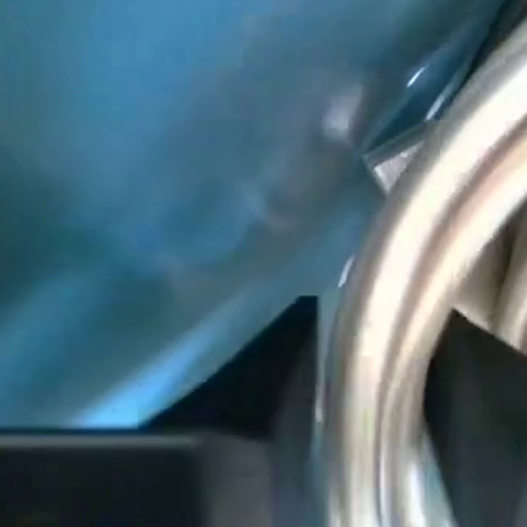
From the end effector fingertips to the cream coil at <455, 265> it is 2.7 cm.
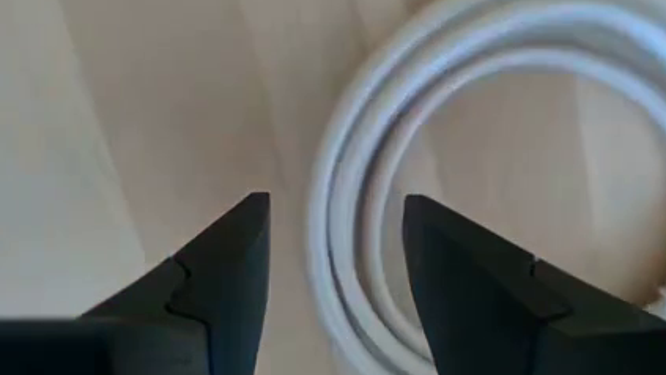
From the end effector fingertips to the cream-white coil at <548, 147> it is 8.9 cm.
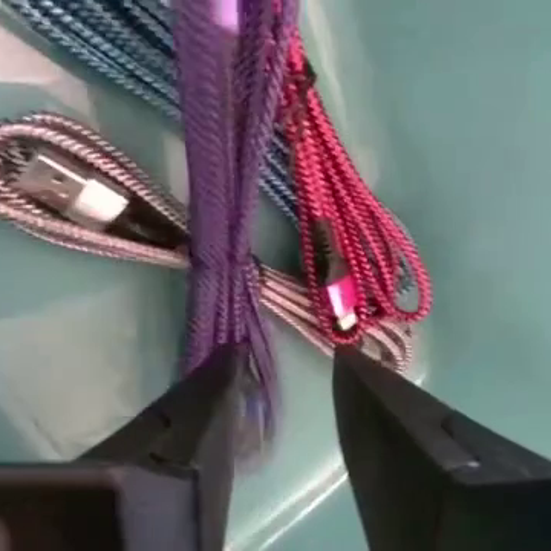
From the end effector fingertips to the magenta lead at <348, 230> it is 6.9 cm.
